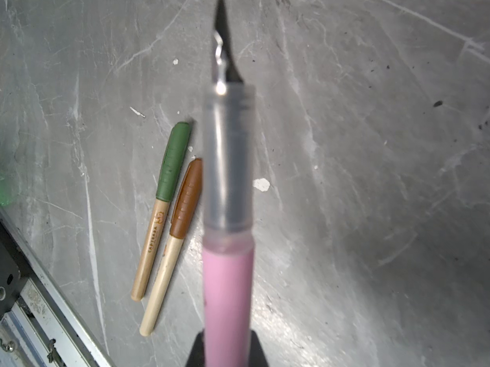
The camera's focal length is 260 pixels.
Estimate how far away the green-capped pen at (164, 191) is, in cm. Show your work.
Physical span ≈ 13.7 cm
Edges: (135, 300), (183, 121)
Apparent span = √((183 − 135)² + (300 − 121)²) = 185 px
Distance = focal length × physical span ÷ apparent span = 260 × 13.7 ÷ 185 = 19.3 cm
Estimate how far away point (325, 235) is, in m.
0.170
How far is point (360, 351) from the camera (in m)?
0.161
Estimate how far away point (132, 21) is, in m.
0.236
